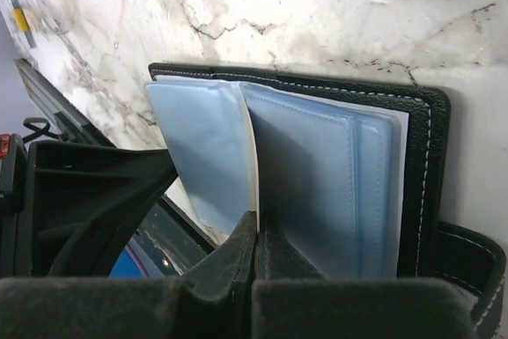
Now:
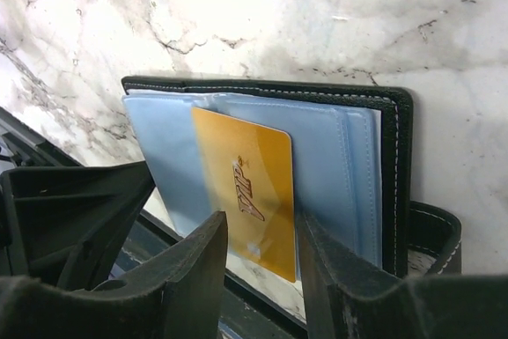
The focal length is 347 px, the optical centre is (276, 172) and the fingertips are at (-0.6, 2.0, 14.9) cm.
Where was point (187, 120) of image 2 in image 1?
[209, 109]
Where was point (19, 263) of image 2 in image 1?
[25, 232]
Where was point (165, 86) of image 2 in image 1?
[193, 73]
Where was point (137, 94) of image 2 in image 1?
[162, 81]
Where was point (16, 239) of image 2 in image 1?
[28, 207]
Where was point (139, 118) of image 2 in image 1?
[161, 105]
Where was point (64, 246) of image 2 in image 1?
[73, 221]
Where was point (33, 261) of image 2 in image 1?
[39, 231]
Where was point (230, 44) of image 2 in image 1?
[259, 30]
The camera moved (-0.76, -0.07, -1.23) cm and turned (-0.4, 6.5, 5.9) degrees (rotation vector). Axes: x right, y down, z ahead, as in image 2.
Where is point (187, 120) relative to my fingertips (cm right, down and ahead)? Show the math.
Same point in image 1: (209, 109)
Lens distortion: small
Corrected for the turn = (209, 109) rotated by (0.4, -6.5, -5.9) degrees = (160, 114)
Parallax in x = 160 - 187 = -27 px
Pixels from centre = 160 - 276 = -116 px
Depth = (focal length · move right - pixels from centre · move ahead) / parallax = (347 · (-0.76) - (-116) · (-1.23)) / (-27) = (-263.72 - 142.68) / (-27) = -406.4 / (-27) = 15.1 cm
Right of the camera = (x - centre x) · depth / focal length = (187 - 276) · 15.1 / 347 = -3.9 cm
Down from the camera = (y - centre y) · depth / focal length = (120 - 172) · 15.1 / 347 = -2.3 cm
Offset = (right, down, depth) - fingertips = (-3.9, -2.3, 15.1) - (-0.6, 2.0, 14.9) = (-3.3, -4.3, 0.2) cm
Is that point where the fingertips would close? no
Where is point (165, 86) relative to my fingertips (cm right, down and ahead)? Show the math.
Same point in image 1: (193, 73)
Lens distortion: small
Corrected for the turn = (193, 73) rotated by (0.4, -6.5, -5.9) degrees = (139, 78)
Parallax in x = 139 - 165 = -26 px
Pixels from centre = 139 - 276 = -137 px
Depth = (focal length · move right - pixels from centre · move ahead) / parallax = (347 · (-0.76) - (-137) · (-1.23)) / (-26) = (-263.72 - 168.51) / (-26) = -432.23 / (-26) = 16.6 cm
Right of the camera = (x - centre x) · depth / focal length = (165 - 276) · 16.6 / 347 = -5.3 cm
Down from the camera = (y - centre y) · depth / focal length = (86 - 172) · 16.6 / 347 = -4.1 cm
Offset = (right, down, depth) - fingertips = (-5.3, -4.1, 16.6) - (-0.6, 2.0, 14.9) = (-4.7, -6.1, 1.7) cm
Is that point where the fingertips would close? no
